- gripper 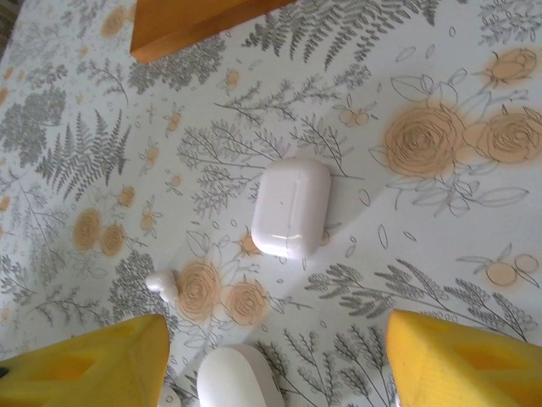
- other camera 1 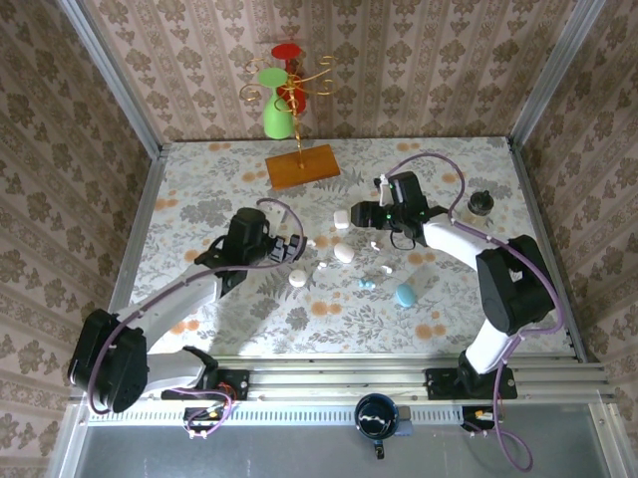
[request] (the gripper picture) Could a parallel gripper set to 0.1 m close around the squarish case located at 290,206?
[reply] Yes
